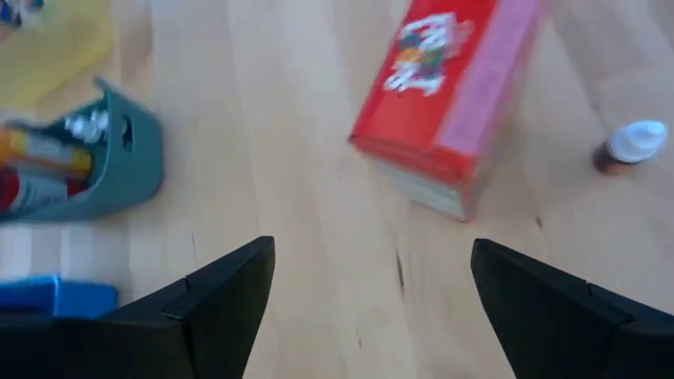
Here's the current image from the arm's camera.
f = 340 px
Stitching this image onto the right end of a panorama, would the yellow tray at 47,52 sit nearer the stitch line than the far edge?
yes
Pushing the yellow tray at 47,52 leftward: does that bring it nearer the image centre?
no
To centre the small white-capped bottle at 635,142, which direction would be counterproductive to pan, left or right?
left
